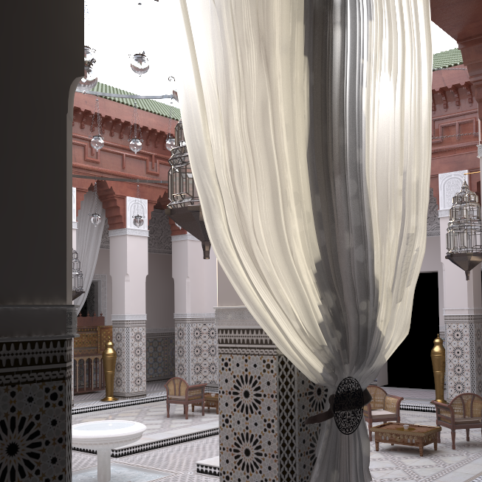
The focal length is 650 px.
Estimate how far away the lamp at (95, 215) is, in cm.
479.2
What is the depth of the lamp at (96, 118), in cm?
404.1
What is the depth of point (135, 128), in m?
4.074
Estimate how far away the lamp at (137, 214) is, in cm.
492.5
